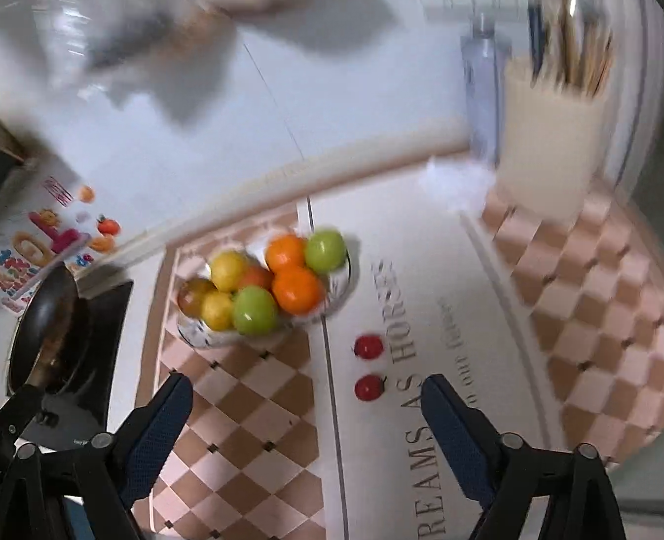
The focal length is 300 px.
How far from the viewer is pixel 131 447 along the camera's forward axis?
0.059 m

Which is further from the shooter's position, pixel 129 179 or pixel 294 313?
pixel 129 179

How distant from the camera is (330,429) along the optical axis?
0.969 feet

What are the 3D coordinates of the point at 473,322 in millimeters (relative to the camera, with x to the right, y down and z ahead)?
(160, 56, 314)

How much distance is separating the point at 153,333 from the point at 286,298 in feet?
0.929

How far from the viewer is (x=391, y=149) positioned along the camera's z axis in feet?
1.626

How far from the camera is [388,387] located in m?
0.304

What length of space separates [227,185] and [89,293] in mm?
489

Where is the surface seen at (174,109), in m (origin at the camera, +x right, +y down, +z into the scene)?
(-0.232, -0.251, 0.376)

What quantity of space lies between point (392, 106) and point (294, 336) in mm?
383

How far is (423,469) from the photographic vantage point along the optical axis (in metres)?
0.245

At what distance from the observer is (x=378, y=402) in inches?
11.74

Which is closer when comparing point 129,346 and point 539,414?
point 539,414

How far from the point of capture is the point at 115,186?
1.482 ft

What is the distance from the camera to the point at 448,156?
44.6cm

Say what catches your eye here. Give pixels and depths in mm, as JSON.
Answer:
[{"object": "white-and-tan checkered table mat", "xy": [275, 418], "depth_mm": 318}]

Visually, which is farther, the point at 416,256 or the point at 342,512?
the point at 416,256

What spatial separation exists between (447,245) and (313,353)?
0.716 ft
